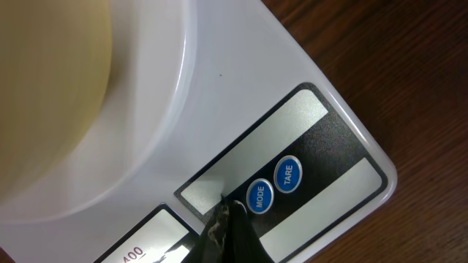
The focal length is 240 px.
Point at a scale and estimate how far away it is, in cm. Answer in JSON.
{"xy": [265, 138], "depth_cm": 9.1}
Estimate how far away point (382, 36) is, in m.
0.102
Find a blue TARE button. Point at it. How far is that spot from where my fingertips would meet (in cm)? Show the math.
Where the fingertips would meet: at (231, 215), depth ~ 9.5 cm
Blue TARE button: at (288, 170), depth ~ 9.4 cm
Forward = object depth - fingertip depth = 9.4 - 9.5 = -0.1 cm
Right of the fingertips ~ 2.2 cm
Down from the fingertips ~ -1.8 cm
Total distance = sqrt(forward**2 + right**2 + down**2) = sqrt((-0.1)**2 + 2.2**2 + (-1.8)**2) = 2.8 cm
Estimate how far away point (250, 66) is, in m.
0.087
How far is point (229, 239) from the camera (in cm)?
6.5
